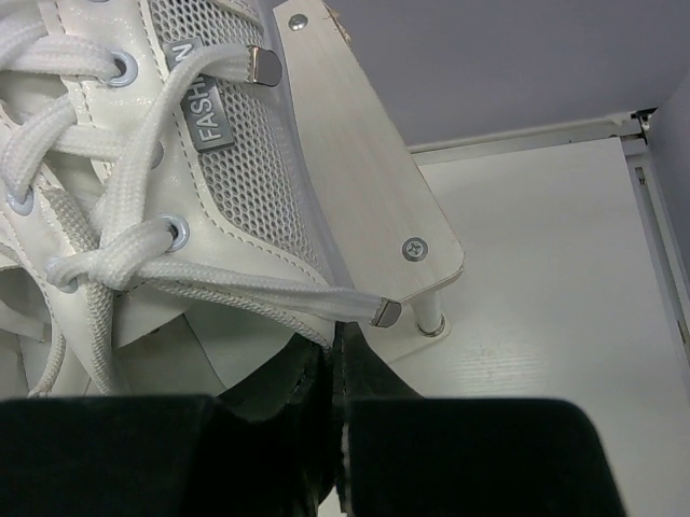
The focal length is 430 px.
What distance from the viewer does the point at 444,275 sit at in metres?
0.192

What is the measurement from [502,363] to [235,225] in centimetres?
46.7

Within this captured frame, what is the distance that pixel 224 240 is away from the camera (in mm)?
103

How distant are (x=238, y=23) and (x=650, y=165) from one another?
58.3 cm

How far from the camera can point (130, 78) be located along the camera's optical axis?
0.320 ft

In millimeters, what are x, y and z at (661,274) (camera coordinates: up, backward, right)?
(-14, -487, 364)

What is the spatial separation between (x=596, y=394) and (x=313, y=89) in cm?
45.2

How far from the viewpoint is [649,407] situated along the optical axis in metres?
0.456

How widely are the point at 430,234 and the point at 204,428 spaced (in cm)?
17.4

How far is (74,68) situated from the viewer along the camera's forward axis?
95 millimetres

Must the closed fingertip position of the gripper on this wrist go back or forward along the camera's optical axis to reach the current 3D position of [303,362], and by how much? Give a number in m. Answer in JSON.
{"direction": "back", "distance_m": 0.055}

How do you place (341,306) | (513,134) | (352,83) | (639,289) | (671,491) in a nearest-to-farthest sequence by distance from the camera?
(341,306) < (352,83) < (671,491) < (639,289) < (513,134)

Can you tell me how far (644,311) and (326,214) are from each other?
44.9 centimetres

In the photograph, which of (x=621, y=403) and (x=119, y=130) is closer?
(x=119, y=130)

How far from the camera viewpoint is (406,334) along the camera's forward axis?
478mm

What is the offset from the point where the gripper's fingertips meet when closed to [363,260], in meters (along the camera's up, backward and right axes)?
(0.020, -0.053, 0.013)

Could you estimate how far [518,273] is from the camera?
0.524 metres

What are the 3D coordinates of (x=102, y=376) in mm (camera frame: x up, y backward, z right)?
(-29, -108, -62)

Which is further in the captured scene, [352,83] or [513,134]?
[513,134]

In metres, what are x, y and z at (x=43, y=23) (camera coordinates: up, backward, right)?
(0.055, -0.097, -0.070)

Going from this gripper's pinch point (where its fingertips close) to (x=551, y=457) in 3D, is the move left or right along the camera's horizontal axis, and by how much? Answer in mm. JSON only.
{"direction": "right", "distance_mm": 20}

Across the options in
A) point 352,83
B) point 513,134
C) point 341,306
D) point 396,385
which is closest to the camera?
point 396,385

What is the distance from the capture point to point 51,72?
97 mm

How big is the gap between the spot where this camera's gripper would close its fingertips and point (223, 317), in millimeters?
37

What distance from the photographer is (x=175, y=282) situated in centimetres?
9.8

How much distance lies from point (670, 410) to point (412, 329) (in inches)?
11.30

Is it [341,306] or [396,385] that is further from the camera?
[341,306]
